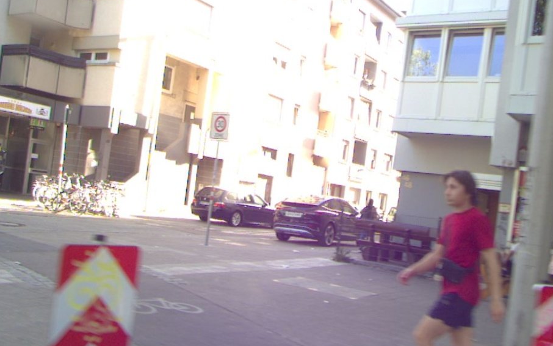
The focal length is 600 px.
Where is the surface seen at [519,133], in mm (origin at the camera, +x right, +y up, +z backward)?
(4925, 764, -12110)

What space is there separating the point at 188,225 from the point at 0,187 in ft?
27.1

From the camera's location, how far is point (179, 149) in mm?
26890

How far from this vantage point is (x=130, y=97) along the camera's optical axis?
79.0ft

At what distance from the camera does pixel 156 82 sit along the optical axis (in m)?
25.1

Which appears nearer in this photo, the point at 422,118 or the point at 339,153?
the point at 422,118

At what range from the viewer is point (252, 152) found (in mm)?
31268

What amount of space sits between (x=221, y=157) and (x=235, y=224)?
5840 millimetres

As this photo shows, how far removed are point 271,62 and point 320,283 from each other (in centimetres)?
2286

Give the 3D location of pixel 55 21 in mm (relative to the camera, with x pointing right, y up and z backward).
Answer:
(-8499, 5596, -23705)

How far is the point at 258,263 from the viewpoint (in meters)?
12.3

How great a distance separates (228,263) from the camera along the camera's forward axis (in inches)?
465

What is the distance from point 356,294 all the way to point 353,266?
405cm

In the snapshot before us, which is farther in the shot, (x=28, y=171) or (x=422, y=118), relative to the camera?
(x=28, y=171)

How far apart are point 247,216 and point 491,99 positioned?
39.5ft

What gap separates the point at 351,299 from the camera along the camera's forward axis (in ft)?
30.0

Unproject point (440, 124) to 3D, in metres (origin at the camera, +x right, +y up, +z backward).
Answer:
(4.25, 1.20, -15.52)

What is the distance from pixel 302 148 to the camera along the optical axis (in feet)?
115

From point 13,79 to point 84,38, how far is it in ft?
10.6

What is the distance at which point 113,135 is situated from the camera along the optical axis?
2365 centimetres

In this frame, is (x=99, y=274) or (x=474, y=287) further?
(x=99, y=274)

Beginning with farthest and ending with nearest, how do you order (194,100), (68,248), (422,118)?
1. (194,100)
2. (422,118)
3. (68,248)

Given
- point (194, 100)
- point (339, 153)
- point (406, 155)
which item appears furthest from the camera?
point (339, 153)
